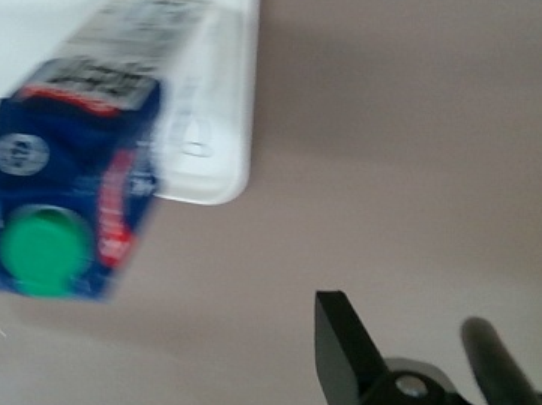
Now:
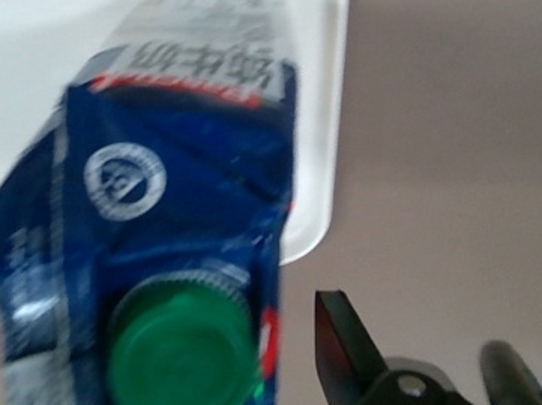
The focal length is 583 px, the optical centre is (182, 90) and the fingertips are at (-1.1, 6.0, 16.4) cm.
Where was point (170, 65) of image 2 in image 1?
[79, 80]
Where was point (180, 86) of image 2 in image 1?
[69, 98]
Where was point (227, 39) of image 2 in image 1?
[136, 54]
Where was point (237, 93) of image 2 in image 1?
[99, 106]
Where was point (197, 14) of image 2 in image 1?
[129, 27]
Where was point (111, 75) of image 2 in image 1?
[32, 88]
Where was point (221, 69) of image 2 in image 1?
[107, 85]
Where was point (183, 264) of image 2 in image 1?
[43, 201]
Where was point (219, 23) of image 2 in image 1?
[140, 37]
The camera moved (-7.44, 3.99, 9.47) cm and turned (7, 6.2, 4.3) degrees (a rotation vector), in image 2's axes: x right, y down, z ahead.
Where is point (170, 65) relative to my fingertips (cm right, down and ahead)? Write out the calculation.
In image 1: (79, 80)
Lens distortion: small
With the camera's turn undone = (79, 80) rotated by (-7, -6.2, -4.3) degrees = (14, 163)
Parallax in x = 14 - 170 = -156 px
Pixels from centre = 14 - 182 = -168 px
Depth = (focal length * move right - pixels from centre * move ahead) / parallax = (583 * (-7.44) - (-168) * 9.47) / (-156) = (-4337.52 - (-1590.96)) / (-156) = -2746.56 / (-156) = 17.6 cm
Right of the camera = (x - centre x) * depth / focal length = (170 - 182) * 17.6 / 583 = -0.4 cm
Down from the camera = (y - centre y) * depth / focal length = (65 - 90) * 17.6 / 583 = -0.8 cm
Offset = (right, down, depth) - fingertips = (-0.4, -0.8, 17.6) - (-1.1, 6.0, 16.4) = (0.7, -6.8, 1.2) cm
If I closed now, would that point be between the fingertips? no
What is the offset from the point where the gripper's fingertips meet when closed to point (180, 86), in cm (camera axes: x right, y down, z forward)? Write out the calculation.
In image 1: (69, 98)
Lens distortion: small
With the camera's turn undone = (69, 98) rotated by (-7, -6.2, -4.3) degrees = (4, 182)
Parallax in x = 4 - 180 = -176 px
Pixels from centre = 4 - 182 = -178 px
Depth = (focal length * move right - pixels from centre * move ahead) / parallax = (583 * (-7.44) - (-178) * 9.47) / (-176) = (-4337.52 - (-1685.66)) / (-176) = -2651.86 / (-176) = 15.1 cm
Right of the camera = (x - centre x) * depth / focal length = (180 - 182) * 15.1 / 583 = -0.1 cm
Down from the camera = (y - centre y) * depth / focal length = (86 - 90) * 15.1 / 583 = -0.1 cm
Offset = (right, down, depth) - fingertips = (-0.1, -0.1, 15.1) - (-1.1, 6.0, 16.4) = (1.0, -6.1, -1.3) cm
If I closed now, would that point be between the fingertips? no
